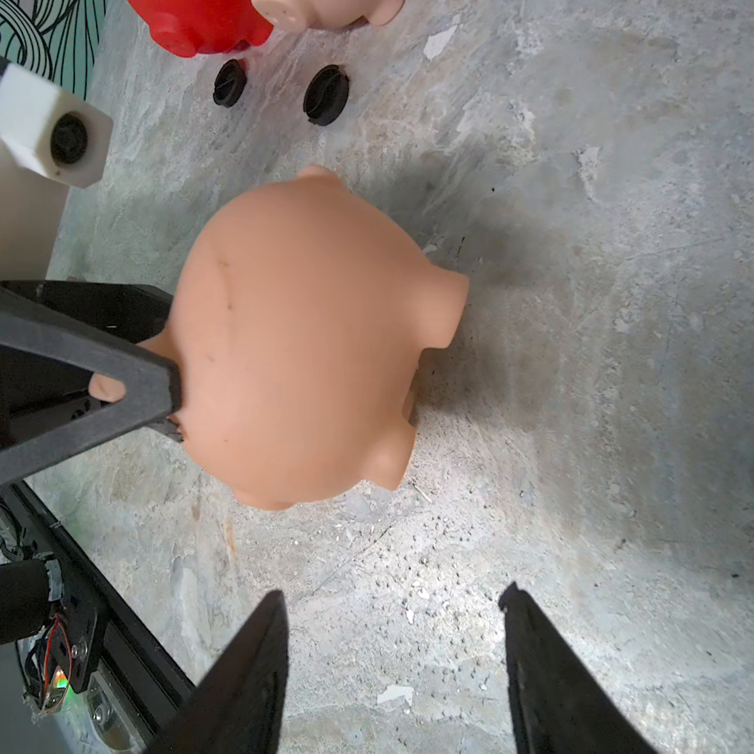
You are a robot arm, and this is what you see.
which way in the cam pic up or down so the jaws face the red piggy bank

In the wrist camera frame, the gripper points at the red piggy bank by going up.

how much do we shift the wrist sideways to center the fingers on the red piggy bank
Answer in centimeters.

Lining my fingers up with the red piggy bank takes a sideways move of 13.9 cm to the left.

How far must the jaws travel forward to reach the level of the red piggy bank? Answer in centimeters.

Along the tool axis, the red piggy bank sits beyond the tool tip by 30.3 cm.

